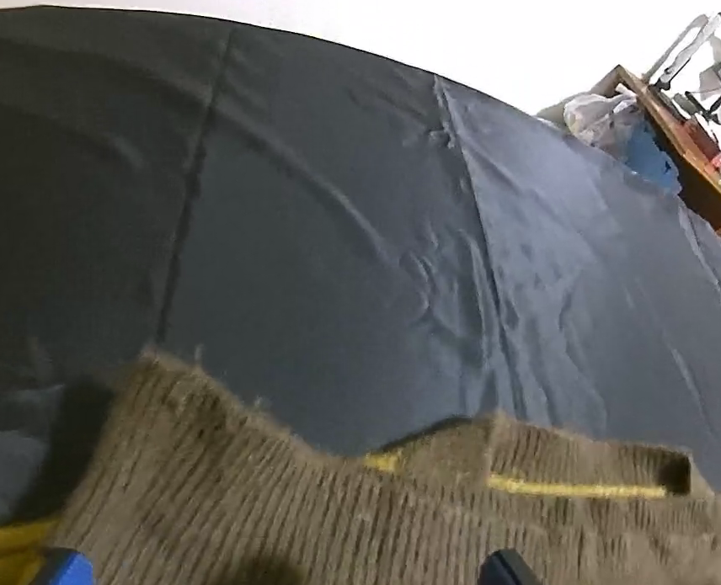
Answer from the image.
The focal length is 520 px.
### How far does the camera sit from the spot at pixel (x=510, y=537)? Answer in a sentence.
The depth at the spot at pixel (x=510, y=537) is 6.6 in.

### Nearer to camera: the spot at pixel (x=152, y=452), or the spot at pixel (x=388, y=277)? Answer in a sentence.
Looking at the spot at pixel (x=152, y=452) and the spot at pixel (x=388, y=277), what sits nearer the lens is the spot at pixel (x=152, y=452).

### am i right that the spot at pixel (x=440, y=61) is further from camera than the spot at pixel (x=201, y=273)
yes

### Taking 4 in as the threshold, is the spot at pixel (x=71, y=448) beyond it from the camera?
yes

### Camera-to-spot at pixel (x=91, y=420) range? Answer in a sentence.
Looking through the camera, the spot at pixel (x=91, y=420) is about 5.5 in away.

